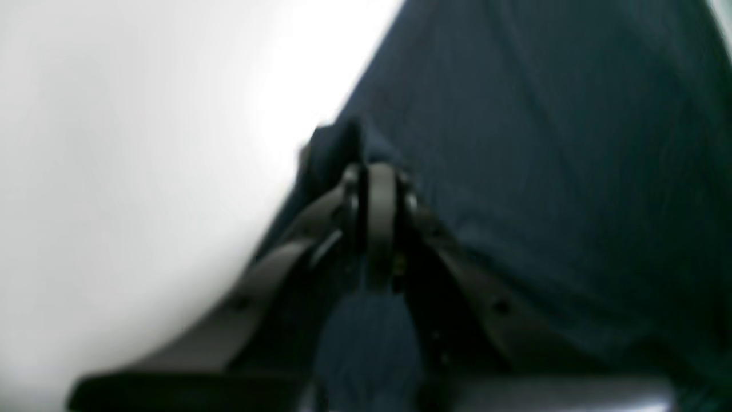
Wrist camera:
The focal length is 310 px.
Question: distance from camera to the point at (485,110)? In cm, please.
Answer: approx. 22.2 cm

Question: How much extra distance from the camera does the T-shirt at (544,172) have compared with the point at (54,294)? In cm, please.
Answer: approx. 10.2 cm

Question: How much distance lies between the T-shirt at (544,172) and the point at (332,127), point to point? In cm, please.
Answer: approx. 16.2 cm

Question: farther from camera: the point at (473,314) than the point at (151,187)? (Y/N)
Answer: N

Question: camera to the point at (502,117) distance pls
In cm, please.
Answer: approx. 22.6 cm

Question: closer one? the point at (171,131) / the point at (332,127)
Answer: the point at (171,131)

